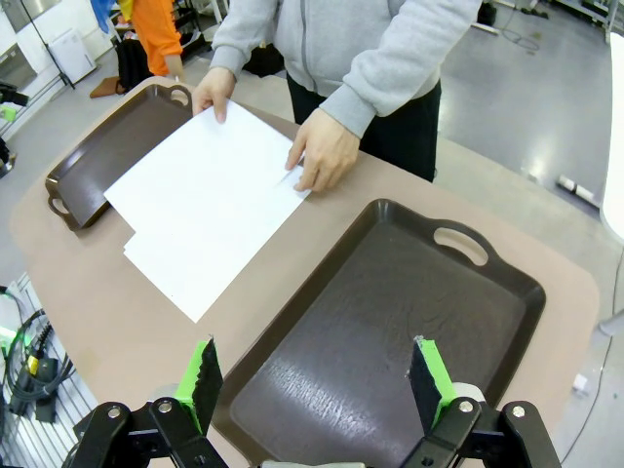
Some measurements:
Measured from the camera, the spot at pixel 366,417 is 375 mm away.
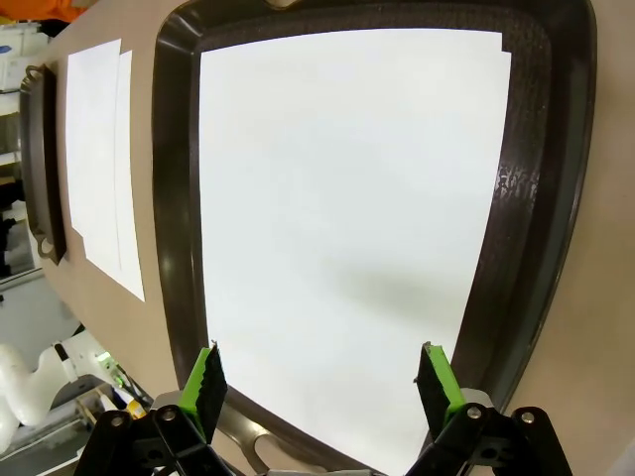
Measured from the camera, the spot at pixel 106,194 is 401 mm away.
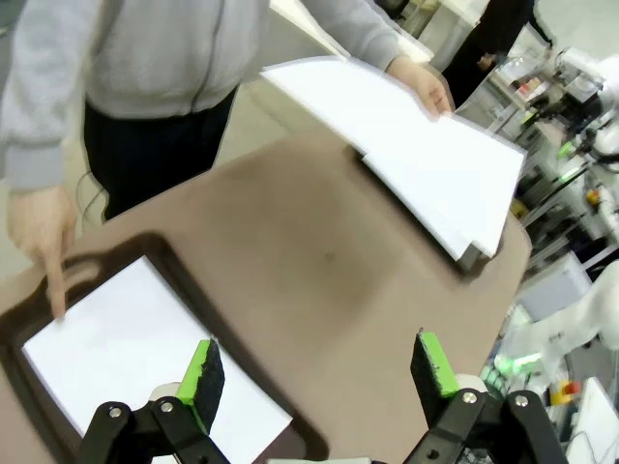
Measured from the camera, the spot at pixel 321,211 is 619 mm away.
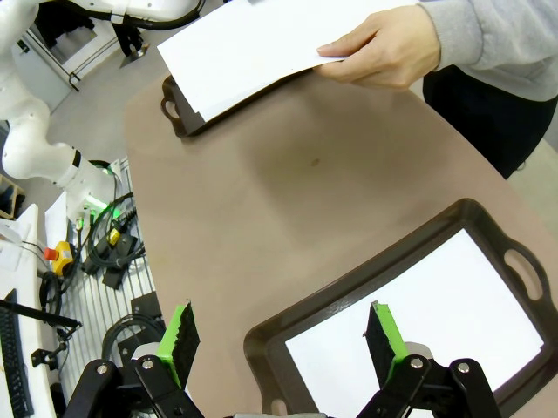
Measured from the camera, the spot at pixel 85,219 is 799 mm away.
